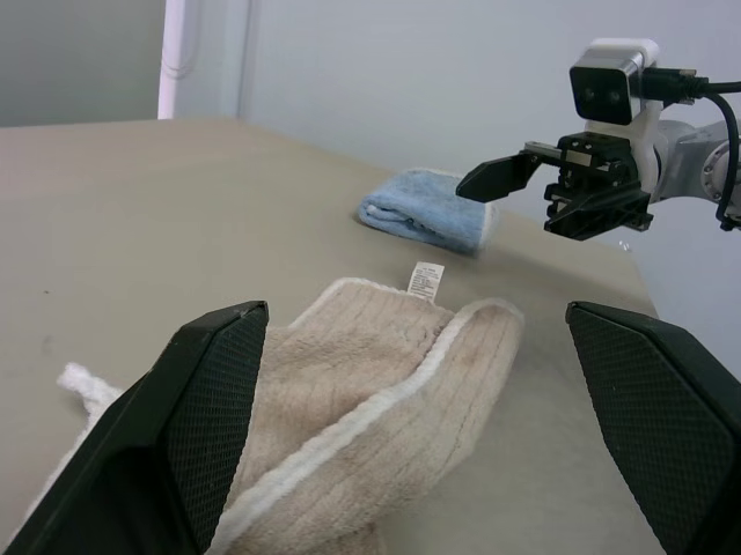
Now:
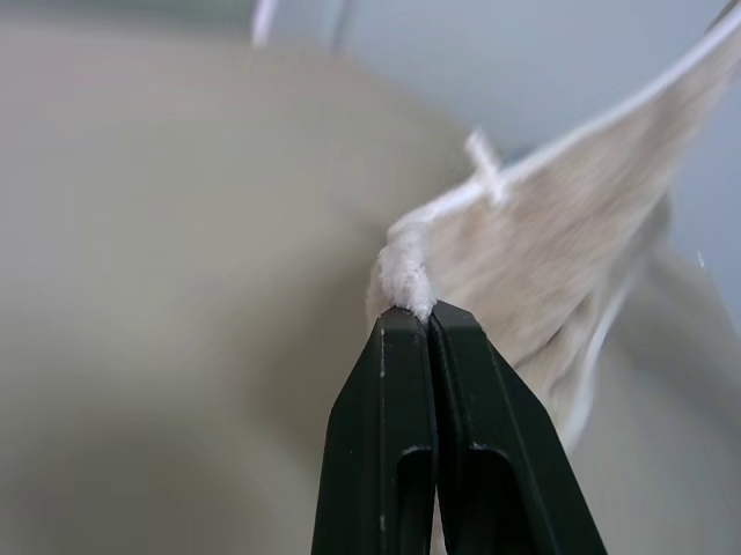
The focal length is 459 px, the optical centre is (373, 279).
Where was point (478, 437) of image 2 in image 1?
on the gripper
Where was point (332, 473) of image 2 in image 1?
on the gripper
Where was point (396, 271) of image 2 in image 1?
moved
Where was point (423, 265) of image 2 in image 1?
moved
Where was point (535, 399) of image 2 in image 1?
on the gripper
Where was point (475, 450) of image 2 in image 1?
on the gripper
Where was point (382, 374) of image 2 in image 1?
on the gripper
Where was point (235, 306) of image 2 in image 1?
out of view
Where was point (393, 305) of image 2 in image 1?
on the gripper
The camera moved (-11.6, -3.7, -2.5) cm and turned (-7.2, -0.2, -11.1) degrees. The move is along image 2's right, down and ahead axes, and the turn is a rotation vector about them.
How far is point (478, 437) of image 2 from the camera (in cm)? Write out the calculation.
Same point in image 1: it moves with the camera, so can't triangulate
Estimated depth ≈ 6.0 cm
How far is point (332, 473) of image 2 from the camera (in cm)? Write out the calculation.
Same point in image 1: it moves with the camera, so can't triangulate
Estimated depth ≈ 5.9 cm
